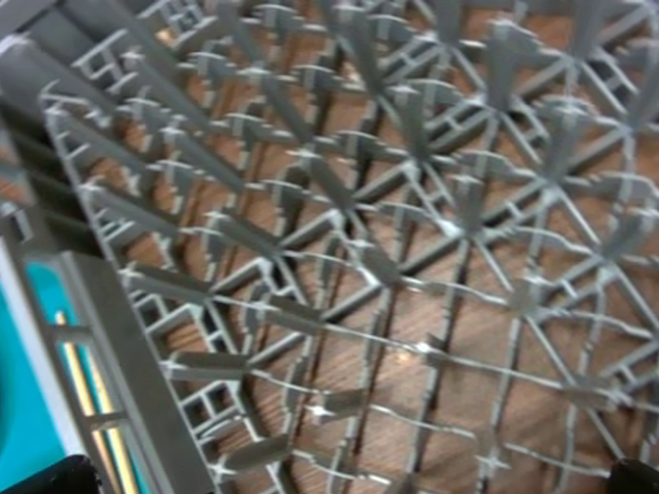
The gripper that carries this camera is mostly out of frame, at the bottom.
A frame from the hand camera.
Prompt: Q: in the tool frame, how should the end effector translate to align with the grey rack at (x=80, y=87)? Roughly is fine.
Response: 17 cm to the left and 5 cm up should do it.

Prompt: Along the approach direction, how far is the grey rack past the fingertips? Roughly is fine.
Response: 29 cm from the fingertips.

